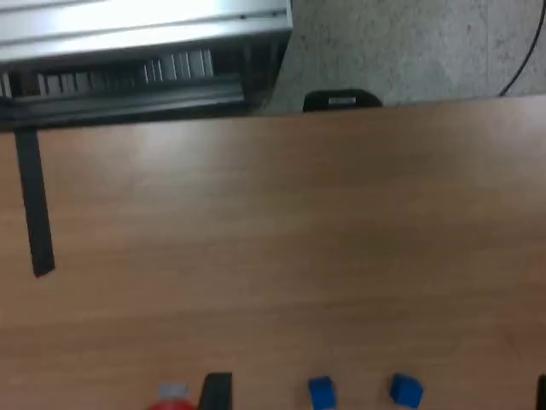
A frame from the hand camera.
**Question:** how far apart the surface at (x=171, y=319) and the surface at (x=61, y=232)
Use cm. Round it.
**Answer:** approx. 15 centimetres

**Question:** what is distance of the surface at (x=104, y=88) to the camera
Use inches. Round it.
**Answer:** approx. 44 inches

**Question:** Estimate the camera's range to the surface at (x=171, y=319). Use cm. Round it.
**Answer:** approx. 58 centimetres

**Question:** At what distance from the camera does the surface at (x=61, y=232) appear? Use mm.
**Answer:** approx. 562 millimetres

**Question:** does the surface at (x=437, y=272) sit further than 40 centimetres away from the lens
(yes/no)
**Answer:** yes

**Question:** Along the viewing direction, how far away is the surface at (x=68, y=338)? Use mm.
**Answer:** approx. 574 millimetres

